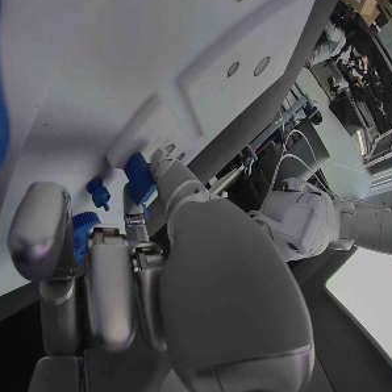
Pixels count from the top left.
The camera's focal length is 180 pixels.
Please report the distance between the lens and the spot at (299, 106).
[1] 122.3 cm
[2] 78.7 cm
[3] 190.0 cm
[1]
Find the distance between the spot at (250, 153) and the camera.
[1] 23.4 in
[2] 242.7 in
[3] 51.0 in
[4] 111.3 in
[3]
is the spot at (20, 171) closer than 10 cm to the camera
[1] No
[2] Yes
[2]
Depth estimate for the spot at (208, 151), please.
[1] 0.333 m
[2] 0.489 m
[1]
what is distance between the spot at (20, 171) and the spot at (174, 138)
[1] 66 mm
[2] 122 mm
[2]
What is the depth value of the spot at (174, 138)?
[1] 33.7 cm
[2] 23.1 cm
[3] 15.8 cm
[3]
